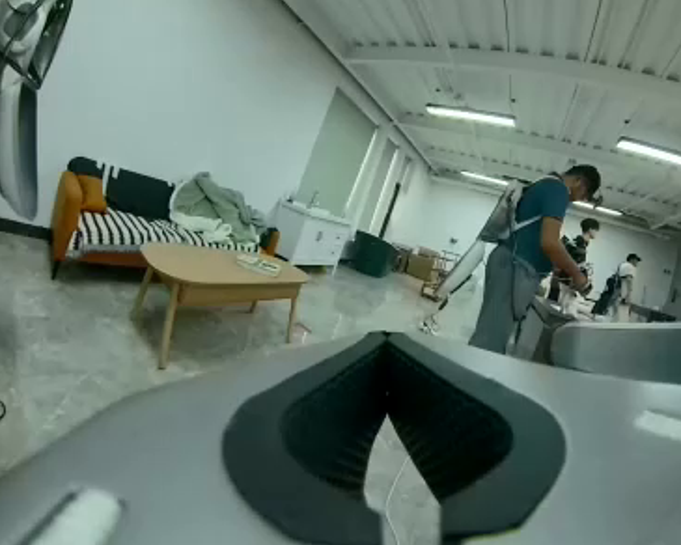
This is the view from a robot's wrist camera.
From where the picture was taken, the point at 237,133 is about 244.6 cm away.
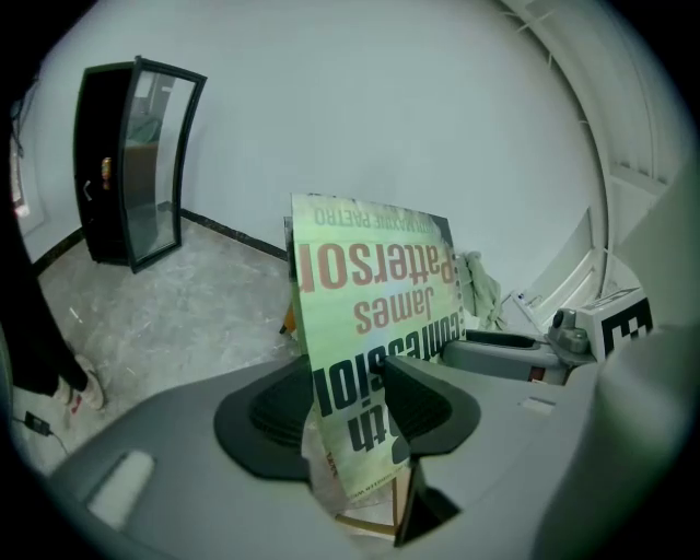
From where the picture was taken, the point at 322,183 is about 90.3 cm away.
